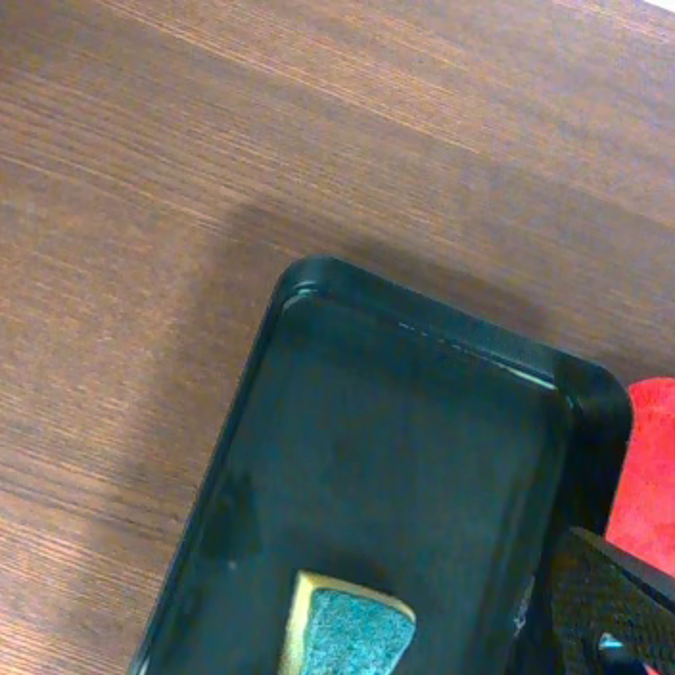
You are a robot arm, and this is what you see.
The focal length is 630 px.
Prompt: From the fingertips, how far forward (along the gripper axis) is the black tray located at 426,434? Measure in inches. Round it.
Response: 8 inches in the pointing direction.

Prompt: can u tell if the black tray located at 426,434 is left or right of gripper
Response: Pretty sure it's right.

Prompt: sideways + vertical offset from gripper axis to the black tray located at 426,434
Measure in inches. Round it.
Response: It's 4 inches to the right and 5 inches down.

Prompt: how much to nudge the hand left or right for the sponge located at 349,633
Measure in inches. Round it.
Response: About 2 inches to the right.

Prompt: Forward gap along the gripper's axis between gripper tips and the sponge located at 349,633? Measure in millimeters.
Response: Around 125 millimeters to go.

